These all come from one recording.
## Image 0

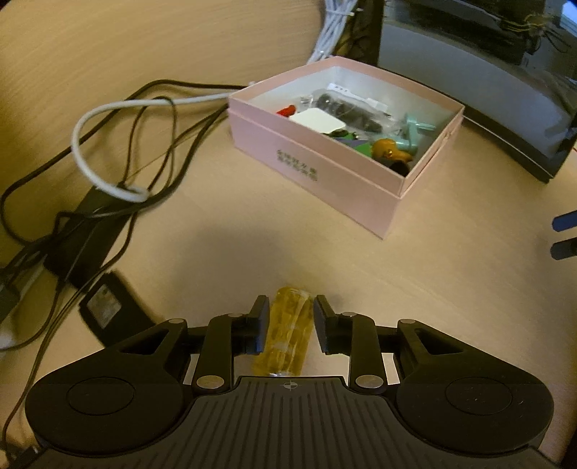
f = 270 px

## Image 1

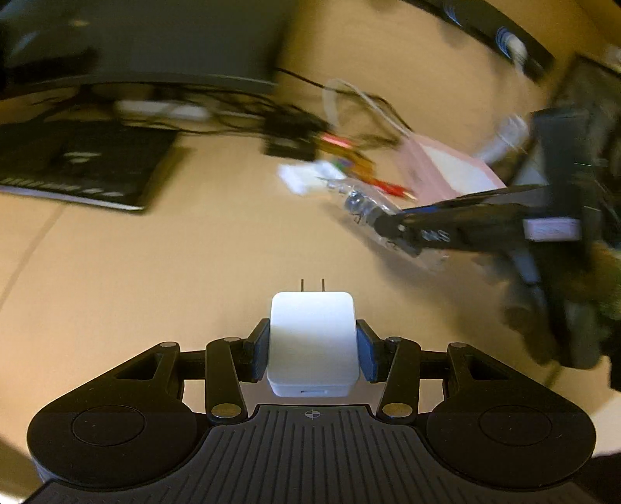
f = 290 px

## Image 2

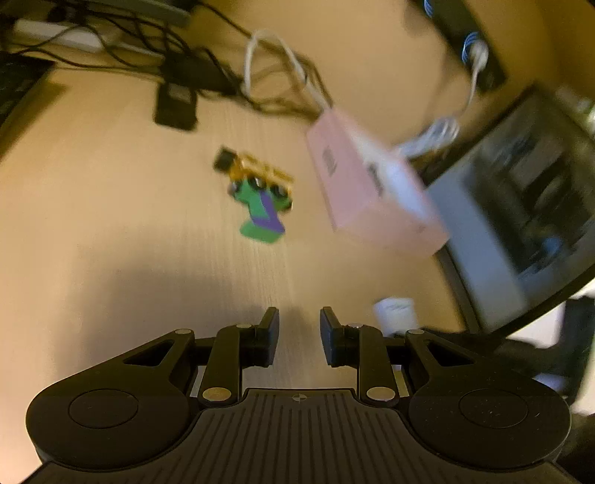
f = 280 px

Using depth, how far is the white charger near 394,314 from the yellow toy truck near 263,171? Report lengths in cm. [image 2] 19.5 centimetres
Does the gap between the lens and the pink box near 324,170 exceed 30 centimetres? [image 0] no
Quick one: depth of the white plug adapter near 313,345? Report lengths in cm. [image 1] 12.9 centimetres
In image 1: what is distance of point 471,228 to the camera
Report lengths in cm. 15.2 centimetres
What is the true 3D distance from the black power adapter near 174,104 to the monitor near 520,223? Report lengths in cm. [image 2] 53.3 centimetres
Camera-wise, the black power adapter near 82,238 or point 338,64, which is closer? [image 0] the black power adapter near 82,238
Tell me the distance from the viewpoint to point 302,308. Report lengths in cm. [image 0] 16.7 centimetres
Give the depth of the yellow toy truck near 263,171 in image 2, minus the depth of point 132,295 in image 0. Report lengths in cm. 4.9 centimetres
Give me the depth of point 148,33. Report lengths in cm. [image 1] 24.7 centimetres
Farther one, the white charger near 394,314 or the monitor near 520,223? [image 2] the monitor
